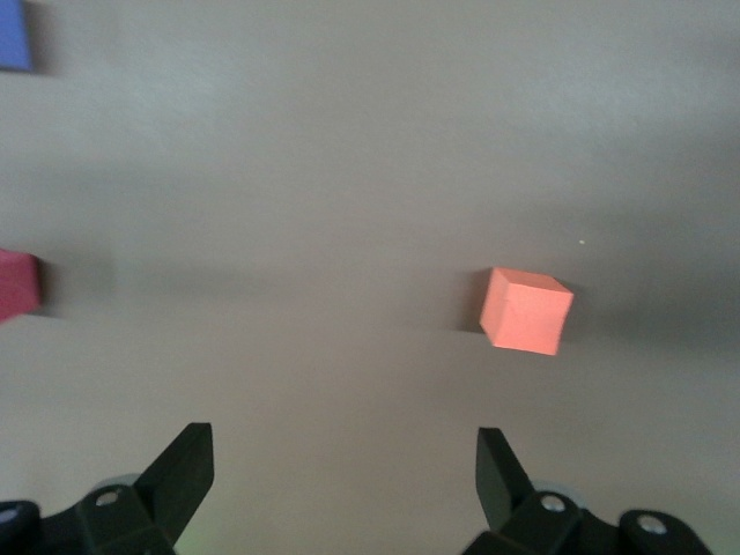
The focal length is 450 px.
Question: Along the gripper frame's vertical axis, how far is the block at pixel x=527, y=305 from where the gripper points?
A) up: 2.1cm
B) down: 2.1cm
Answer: A

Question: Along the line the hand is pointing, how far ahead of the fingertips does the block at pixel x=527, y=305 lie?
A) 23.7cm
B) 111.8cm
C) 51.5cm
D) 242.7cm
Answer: A

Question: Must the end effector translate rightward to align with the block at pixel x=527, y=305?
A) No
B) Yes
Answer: B

